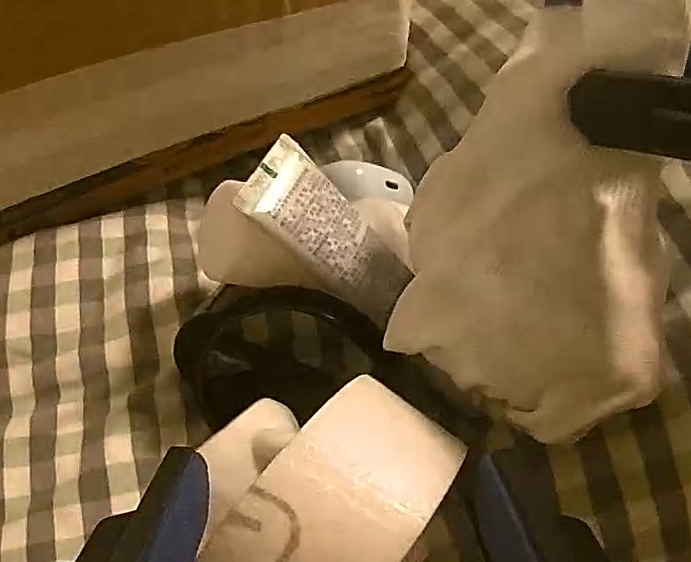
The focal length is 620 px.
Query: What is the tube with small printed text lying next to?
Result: It is lying next to a crumpled, pale cloth-like item.
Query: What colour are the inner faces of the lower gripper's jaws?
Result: Dark blue
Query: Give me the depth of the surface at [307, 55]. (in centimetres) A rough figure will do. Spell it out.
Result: twenty-five centimetres
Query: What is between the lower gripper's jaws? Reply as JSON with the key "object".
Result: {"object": "whitish item with a flat end and a dark curved marking"}
